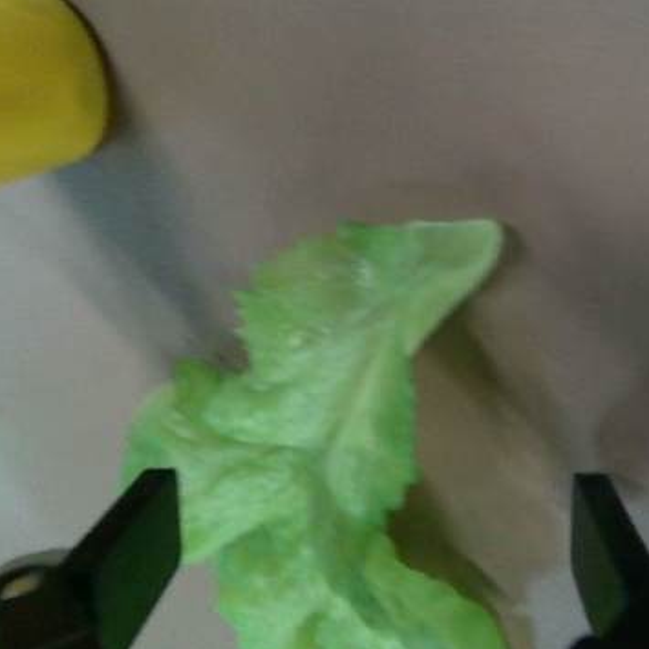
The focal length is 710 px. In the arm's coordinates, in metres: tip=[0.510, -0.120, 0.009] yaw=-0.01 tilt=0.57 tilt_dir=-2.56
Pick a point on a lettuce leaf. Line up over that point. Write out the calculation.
Lettuce leaf: at (291, 450)
Going straight down, the gripper lands at: (382, 492)
Offset right in the image ≈ -0.024 m
Offset up in the image ≈ 0.005 m
Image right, in the arm's axes = (cos(yaw), sin(yaw)) = (cos(-0.01), sin(-0.01)) = (1.000, -0.010)
Image up, in the arm's axes = (-sin(yaw), cos(yaw)) = (0.010, 1.000)
Move = offset right × image right + offset up × image up = -0.024 × (1.000, -0.010) + 0.005 × (0.010, 1.000) = (-0.024, 0.005) m
Goal = tip + move = (0.510, -0.120) + (-0.024, 0.005) = (0.486, -0.115) m
Length of the move = √((-0.024)² + 0.005²) = 0.025 m
Lined up already (within 0.02 m)? 0.025 ≥ 0.02, so no
